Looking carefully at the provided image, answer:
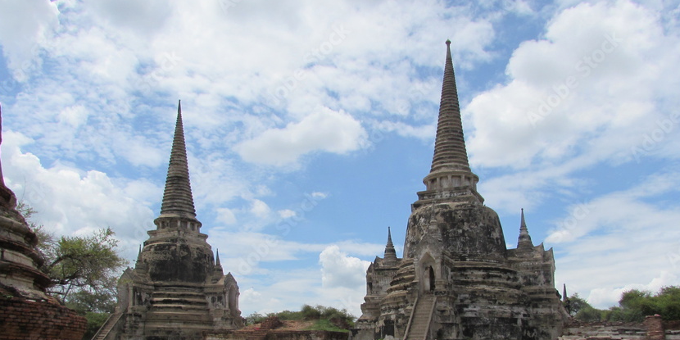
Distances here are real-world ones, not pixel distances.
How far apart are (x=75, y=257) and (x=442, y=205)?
2145 centimetres

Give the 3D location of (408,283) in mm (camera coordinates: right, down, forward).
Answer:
(3667, 6091, 34874)

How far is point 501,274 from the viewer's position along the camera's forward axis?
35.8m

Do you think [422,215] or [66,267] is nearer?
[66,267]

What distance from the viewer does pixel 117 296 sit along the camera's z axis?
38980 mm

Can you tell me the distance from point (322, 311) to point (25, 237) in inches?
2155

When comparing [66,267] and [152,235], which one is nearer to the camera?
[66,267]

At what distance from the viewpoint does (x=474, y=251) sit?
36466 millimetres

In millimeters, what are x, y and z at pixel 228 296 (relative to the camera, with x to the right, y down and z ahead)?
(-7752, 8878, 45777)

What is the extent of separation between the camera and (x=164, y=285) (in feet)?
148

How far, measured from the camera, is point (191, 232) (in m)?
47.8

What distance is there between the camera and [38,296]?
11204mm

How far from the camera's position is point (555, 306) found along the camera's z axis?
118 feet

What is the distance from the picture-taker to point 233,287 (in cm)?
4643

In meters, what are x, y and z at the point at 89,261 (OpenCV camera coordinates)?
(-9.36, 3.43, 24.58)

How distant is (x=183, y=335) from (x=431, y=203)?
18.8 meters

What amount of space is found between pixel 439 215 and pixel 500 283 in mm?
5203

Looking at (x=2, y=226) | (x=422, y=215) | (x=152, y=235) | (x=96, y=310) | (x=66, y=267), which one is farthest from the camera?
(x=96, y=310)

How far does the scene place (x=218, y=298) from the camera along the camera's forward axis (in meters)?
45.5

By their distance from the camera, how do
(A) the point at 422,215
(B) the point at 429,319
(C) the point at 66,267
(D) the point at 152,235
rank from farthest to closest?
(D) the point at 152,235 > (A) the point at 422,215 > (B) the point at 429,319 > (C) the point at 66,267

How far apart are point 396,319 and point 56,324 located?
2511 centimetres

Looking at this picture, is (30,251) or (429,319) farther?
(429,319)

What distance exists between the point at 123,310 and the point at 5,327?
35.3m
